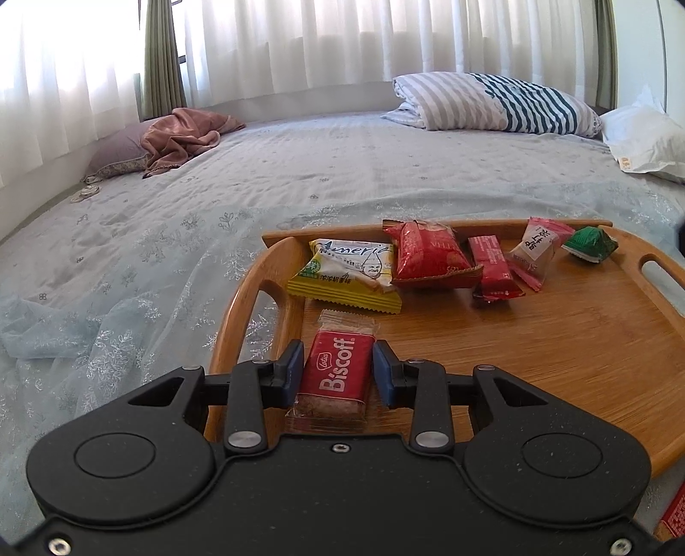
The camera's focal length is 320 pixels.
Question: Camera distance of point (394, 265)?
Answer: 224 mm

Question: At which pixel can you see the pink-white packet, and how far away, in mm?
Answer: (537, 252), 213 mm

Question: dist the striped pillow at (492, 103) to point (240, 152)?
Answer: 835 mm

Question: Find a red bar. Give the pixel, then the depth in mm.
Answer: (492, 267), 210 mm

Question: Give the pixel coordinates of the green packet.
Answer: (591, 246)

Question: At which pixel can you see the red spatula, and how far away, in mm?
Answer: I can't answer that: there isn't a red spatula in the photo.

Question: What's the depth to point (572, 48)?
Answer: 1040 mm

